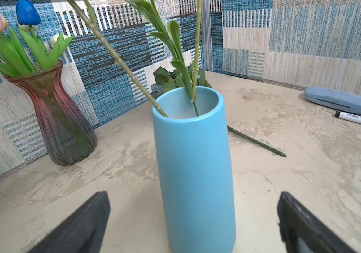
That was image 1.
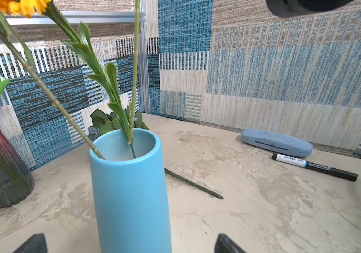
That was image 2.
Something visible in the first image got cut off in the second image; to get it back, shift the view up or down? down
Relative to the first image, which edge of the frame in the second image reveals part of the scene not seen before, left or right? right
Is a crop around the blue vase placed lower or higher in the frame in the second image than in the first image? lower
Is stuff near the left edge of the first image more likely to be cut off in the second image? yes
